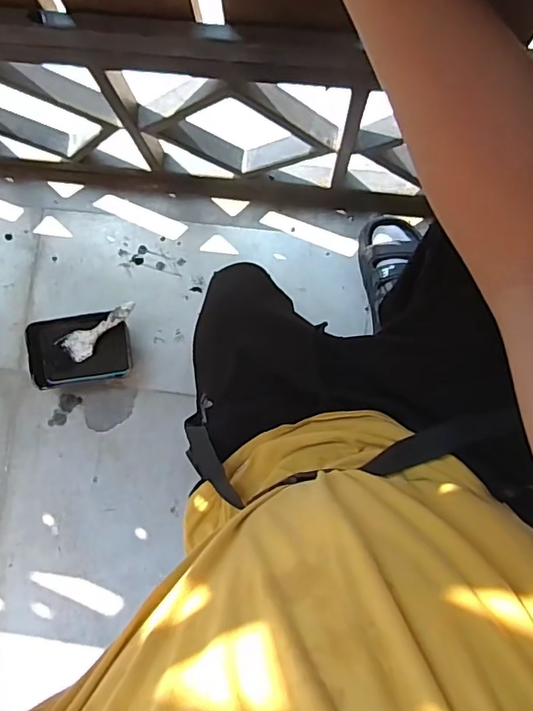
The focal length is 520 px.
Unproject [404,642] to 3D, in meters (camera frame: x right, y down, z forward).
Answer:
(0.057, 0.120, 0.216)

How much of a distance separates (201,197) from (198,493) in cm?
56.0

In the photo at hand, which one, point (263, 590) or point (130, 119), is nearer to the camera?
point (263, 590)

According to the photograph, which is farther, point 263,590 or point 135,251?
point 135,251

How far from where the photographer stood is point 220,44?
547 millimetres

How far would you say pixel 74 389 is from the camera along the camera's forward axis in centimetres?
92.4

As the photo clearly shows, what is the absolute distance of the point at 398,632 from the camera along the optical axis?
222 mm

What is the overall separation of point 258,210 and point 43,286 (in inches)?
16.19

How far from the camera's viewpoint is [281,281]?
0.915m

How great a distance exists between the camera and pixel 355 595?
0.250 metres

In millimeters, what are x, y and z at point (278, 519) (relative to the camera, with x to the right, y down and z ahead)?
(8, 116, 366)

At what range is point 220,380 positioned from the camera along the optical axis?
69.5 cm

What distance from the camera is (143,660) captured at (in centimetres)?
24.7

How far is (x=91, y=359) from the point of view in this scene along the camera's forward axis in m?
0.903

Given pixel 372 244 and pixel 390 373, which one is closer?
pixel 390 373

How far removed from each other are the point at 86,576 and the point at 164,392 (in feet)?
1.150

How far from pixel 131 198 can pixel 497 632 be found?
0.906 meters

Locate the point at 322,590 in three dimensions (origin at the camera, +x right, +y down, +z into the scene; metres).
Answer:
(0.028, 0.118, 0.259)

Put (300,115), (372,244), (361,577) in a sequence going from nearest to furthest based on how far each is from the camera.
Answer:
(361,577) < (300,115) < (372,244)

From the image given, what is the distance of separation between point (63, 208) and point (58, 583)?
0.670m

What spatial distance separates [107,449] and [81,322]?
23.0 cm

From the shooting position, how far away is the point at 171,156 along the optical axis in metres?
0.887

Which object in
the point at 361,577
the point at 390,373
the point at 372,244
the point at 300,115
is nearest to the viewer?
the point at 361,577
